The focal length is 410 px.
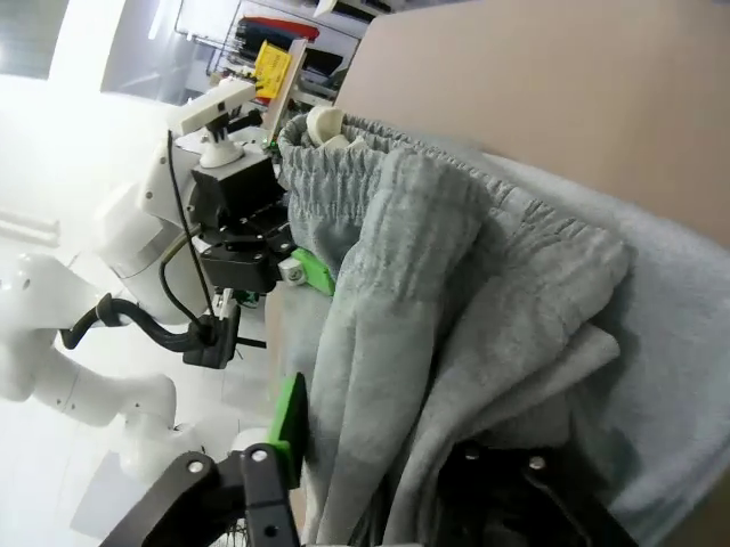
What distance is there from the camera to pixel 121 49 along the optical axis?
295.5 cm

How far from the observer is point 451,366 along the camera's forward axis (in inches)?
3.99

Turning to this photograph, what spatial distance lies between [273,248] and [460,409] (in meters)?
0.232

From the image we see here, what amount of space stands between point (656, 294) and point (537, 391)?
0.062 metres

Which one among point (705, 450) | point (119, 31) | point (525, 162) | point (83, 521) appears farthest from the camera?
point (119, 31)

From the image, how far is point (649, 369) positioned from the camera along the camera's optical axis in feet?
0.378

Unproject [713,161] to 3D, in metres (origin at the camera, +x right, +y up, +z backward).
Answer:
(0.123, 0.044, -0.104)

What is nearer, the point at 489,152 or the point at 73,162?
the point at 489,152

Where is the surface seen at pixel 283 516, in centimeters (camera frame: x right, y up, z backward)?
(-1.7, -4.8, -7.5)

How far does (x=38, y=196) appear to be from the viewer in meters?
3.227

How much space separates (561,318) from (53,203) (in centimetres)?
464.9

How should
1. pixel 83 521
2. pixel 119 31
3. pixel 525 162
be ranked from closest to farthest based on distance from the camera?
pixel 525 162 → pixel 83 521 → pixel 119 31

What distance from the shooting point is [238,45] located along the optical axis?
10.509ft

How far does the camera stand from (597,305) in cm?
10.4

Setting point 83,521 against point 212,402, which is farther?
point 212,402

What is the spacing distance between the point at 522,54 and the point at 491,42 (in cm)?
4.8

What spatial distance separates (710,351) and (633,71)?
0.125 m

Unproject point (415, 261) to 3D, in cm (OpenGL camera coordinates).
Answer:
(1.2, 0.6, -9.9)

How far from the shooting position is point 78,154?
313.3cm

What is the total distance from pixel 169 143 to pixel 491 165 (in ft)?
0.791

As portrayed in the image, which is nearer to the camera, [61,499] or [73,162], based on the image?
[61,499]

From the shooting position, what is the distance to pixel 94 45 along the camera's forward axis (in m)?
2.625

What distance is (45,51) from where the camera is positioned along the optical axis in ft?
8.033
